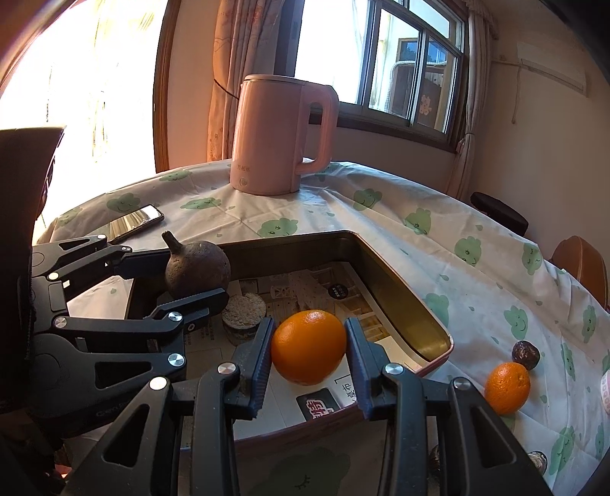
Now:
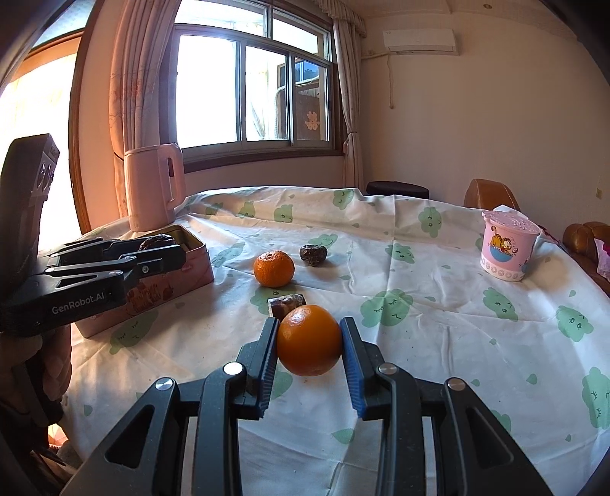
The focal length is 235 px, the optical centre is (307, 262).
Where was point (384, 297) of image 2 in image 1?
[564, 437]
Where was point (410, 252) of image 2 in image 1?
[572, 361]
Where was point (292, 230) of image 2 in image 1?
[481, 284]
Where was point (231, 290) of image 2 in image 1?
hidden
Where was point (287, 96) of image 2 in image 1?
[416, 75]
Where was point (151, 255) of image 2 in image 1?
moved
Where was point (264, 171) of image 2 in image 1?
[379, 145]
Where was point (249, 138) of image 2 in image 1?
[369, 105]
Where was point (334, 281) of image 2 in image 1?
[538, 403]
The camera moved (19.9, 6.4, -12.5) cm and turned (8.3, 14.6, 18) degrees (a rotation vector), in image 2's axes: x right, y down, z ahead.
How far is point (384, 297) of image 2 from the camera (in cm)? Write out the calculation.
Same point in image 1: (564, 437)
Lens distortion: too large to triangulate
Depth ≈ 23.4 cm
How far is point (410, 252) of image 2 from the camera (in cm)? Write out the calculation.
Same point in image 1: (572, 361)
Lens distortion: too large to triangulate
Depth ≈ 33.7 cm
